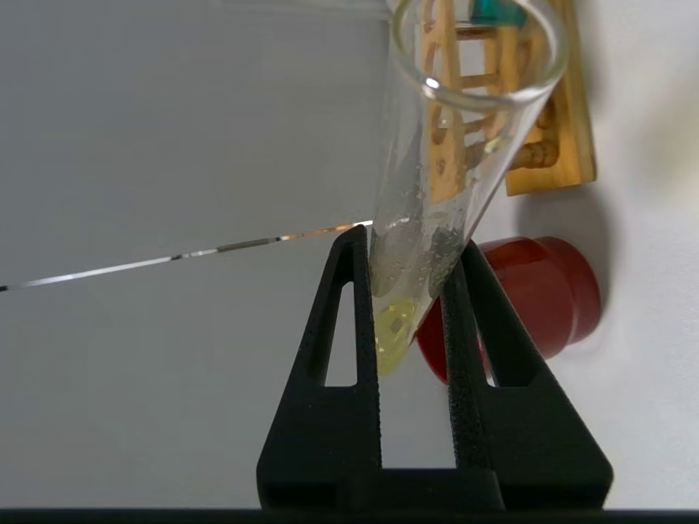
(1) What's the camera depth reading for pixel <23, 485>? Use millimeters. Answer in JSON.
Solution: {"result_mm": 376}
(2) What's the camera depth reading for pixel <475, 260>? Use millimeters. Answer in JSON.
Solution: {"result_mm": 115}
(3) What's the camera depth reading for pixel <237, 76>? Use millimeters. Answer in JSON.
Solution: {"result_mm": 410}
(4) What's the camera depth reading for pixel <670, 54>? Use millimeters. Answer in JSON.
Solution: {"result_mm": 207}
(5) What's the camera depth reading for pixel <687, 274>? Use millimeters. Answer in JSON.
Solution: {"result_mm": 220}
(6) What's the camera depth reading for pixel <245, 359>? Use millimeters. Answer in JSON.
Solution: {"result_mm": 423}
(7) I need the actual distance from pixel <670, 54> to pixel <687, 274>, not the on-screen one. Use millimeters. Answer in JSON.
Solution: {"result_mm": 102}
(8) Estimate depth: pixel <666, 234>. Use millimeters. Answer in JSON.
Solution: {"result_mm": 226}
